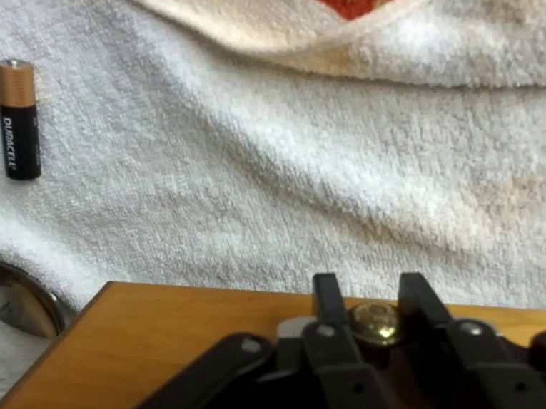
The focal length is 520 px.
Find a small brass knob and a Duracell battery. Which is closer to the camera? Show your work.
Small brass knob: pixel (375, 325), depth ≈ 14.5 cm
Duracell battery: pixel (19, 126), depth ≈ 21.7 cm
Compare the depths: 14.5 < 21.7
Closer to the camera: small brass knob
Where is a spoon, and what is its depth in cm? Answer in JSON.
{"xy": [21, 303], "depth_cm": 26.7}
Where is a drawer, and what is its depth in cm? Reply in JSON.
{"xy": [125, 360], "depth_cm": 15.9}
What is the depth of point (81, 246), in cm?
25.1
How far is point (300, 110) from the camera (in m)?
0.200
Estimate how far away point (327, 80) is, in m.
0.193
